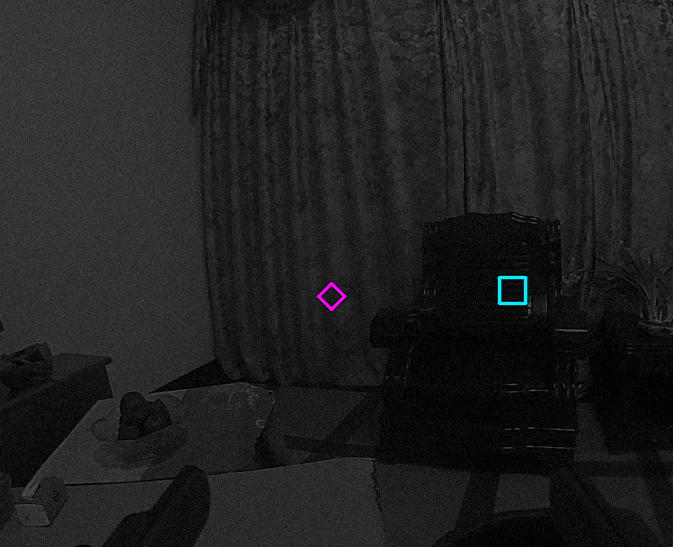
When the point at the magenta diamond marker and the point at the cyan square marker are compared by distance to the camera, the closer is the point at the cyan square marker.
